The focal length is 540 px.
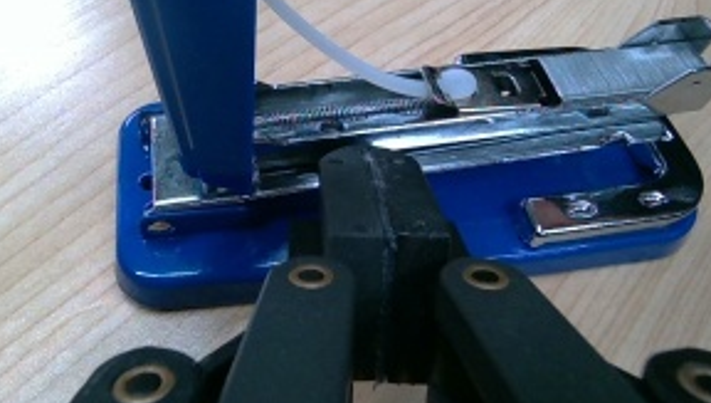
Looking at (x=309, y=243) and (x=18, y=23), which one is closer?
(x=309, y=243)

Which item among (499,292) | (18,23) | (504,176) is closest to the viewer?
(499,292)

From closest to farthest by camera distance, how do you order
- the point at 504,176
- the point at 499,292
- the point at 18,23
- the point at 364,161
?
the point at 499,292
the point at 364,161
the point at 504,176
the point at 18,23

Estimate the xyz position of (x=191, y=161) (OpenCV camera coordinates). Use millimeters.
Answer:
(-30, -7, 96)

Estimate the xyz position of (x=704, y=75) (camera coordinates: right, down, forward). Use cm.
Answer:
(7.2, -2.6, 11.6)

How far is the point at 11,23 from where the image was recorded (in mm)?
146

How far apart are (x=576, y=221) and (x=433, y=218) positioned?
5.0 centimetres

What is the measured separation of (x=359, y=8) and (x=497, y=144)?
0.08 meters

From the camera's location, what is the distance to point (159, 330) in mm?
106

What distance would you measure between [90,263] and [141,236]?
0.02 meters

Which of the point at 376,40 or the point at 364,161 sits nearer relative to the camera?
the point at 364,161

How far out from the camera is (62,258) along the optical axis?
111 millimetres

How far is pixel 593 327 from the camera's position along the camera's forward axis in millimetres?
122

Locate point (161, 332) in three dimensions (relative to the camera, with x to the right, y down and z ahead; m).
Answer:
(-0.039, 0.026, 0.106)

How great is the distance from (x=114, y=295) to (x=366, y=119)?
63 millimetres

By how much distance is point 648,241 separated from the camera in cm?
12.4

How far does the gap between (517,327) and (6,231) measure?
108 mm

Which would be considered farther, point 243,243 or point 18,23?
point 18,23

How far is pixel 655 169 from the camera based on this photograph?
12.8 cm

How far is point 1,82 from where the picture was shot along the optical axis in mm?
134

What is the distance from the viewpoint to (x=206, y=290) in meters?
0.10

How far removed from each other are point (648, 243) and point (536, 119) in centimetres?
3.9

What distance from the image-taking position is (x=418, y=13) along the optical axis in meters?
0.17
